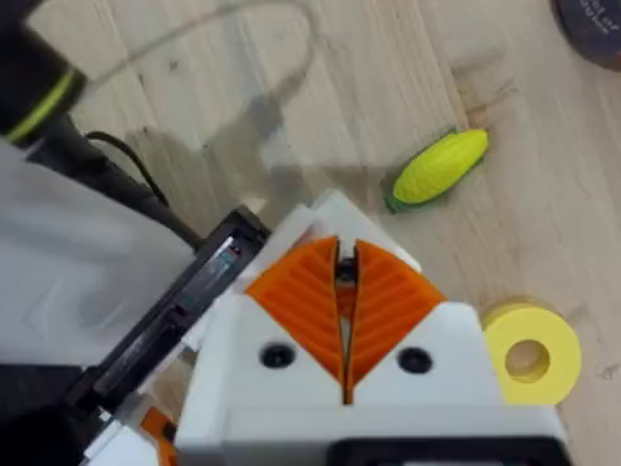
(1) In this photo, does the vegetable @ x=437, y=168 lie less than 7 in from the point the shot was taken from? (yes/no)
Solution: no
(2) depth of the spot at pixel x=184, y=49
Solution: 14.1 in
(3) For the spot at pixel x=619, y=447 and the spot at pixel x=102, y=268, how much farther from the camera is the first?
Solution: 9.6 in
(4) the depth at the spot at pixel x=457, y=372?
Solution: 3.7 in
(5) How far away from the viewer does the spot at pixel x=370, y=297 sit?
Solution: 4.8 in
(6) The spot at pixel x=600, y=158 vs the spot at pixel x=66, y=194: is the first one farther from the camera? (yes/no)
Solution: yes
